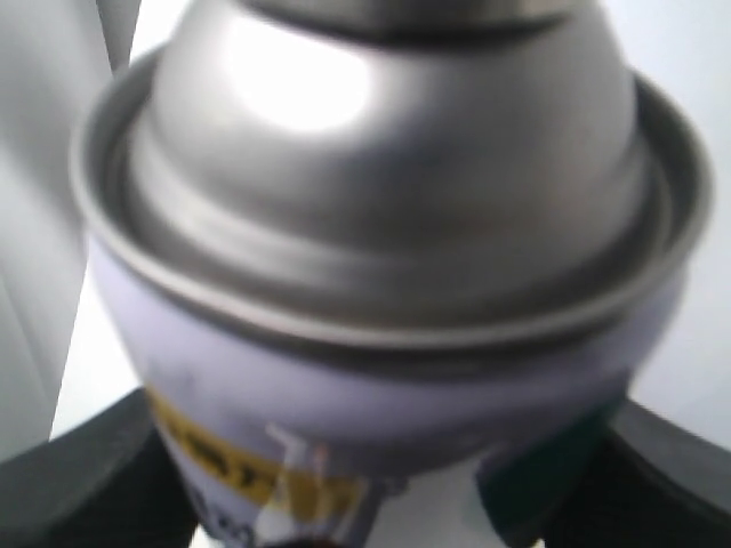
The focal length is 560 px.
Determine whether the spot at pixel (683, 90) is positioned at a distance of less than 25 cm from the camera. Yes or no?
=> Yes
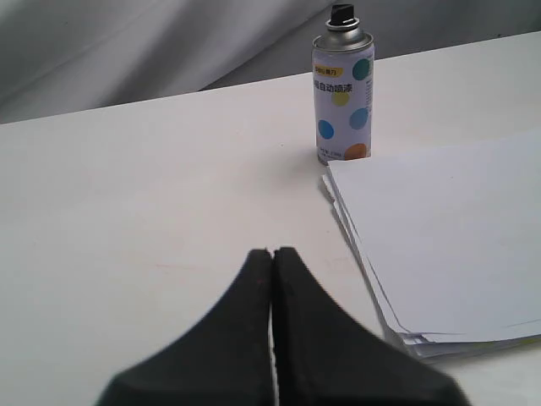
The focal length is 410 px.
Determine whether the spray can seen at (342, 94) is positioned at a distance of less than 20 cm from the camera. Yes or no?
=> No
